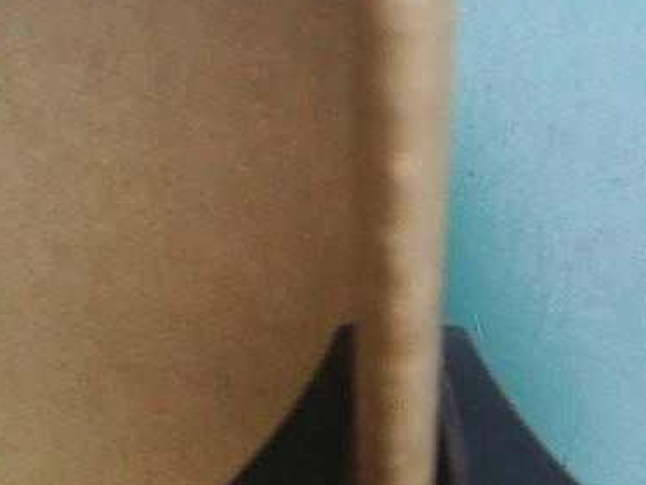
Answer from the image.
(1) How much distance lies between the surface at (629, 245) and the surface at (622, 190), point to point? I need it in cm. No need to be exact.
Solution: I'd say 2 centimetres.
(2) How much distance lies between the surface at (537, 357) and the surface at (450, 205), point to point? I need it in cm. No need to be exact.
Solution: I'd say 6 centimetres.
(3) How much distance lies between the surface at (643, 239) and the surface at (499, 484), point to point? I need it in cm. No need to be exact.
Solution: I'd say 24 centimetres.
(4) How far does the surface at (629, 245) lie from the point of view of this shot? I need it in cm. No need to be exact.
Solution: The surface at (629, 245) sits about 30 centimetres away.
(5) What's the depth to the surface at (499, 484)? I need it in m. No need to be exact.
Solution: 0.08 metres or so.
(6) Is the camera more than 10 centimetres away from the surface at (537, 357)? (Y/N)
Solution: Y
